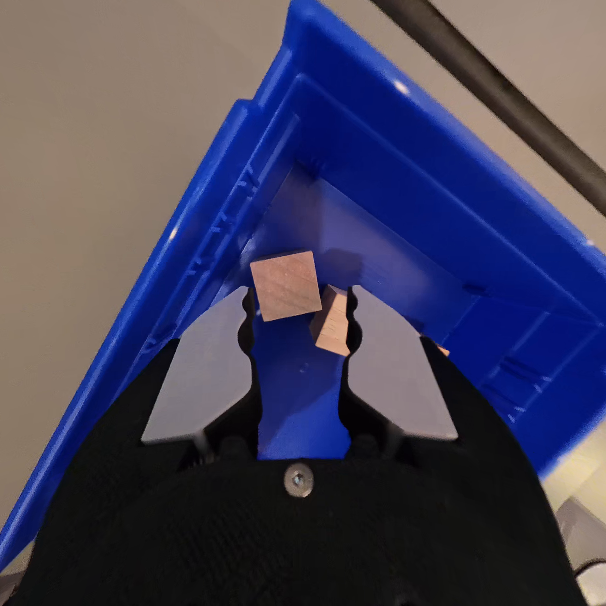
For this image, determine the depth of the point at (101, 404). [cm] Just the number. 11.9
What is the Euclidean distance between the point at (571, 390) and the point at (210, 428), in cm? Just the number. 18.4
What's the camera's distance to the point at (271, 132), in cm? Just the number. 11.1
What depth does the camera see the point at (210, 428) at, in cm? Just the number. 6.4
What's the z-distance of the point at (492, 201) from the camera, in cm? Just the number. 10.7
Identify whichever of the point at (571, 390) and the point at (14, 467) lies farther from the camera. point at (14, 467)
